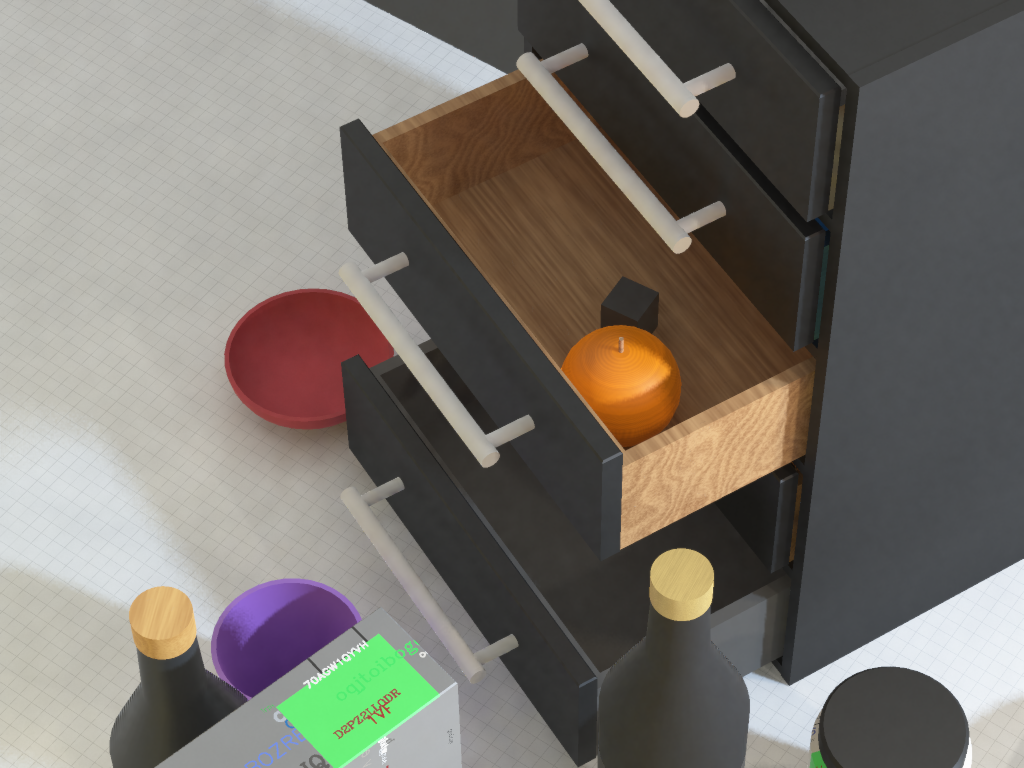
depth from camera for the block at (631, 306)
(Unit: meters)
Somewhere near 1.56 meters.
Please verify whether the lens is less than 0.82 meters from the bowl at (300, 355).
nope
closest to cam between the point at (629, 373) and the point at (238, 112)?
The point at (629, 373) is in front.
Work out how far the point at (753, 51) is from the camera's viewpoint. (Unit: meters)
I'd estimate 1.35 meters.
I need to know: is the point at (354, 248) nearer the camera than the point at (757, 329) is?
nope
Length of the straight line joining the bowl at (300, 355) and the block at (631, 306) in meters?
roughly 0.34 meters
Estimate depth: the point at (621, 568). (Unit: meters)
Maybe 1.73 meters.
